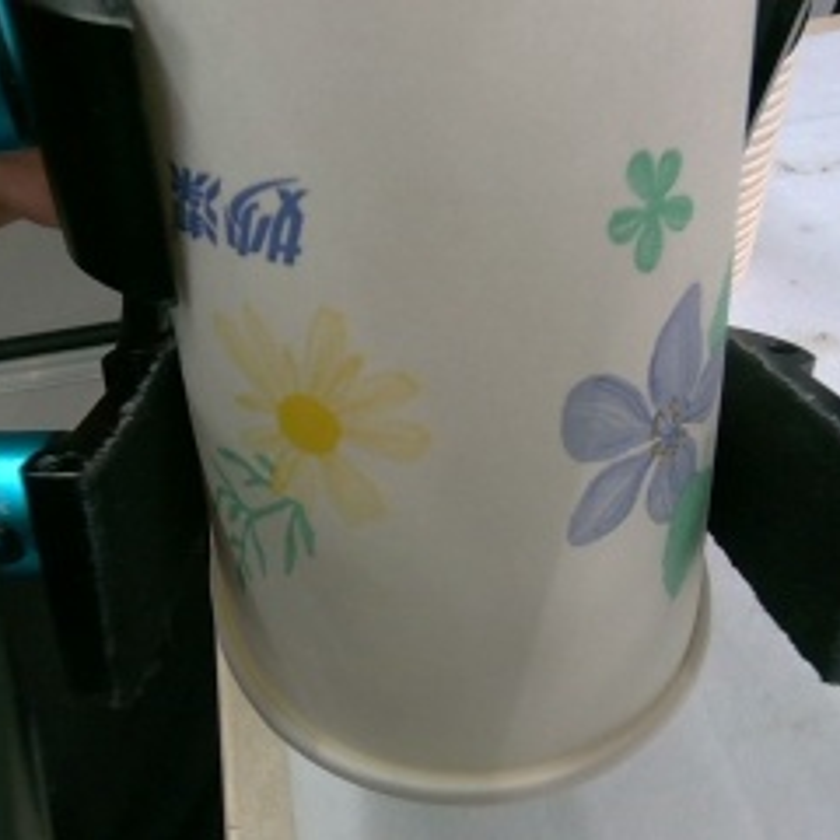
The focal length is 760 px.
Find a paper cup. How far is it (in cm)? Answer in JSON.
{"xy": [453, 351], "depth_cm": 6.7}
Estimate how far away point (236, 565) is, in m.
0.092
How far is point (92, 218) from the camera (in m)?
0.073
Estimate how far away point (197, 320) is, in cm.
7.6
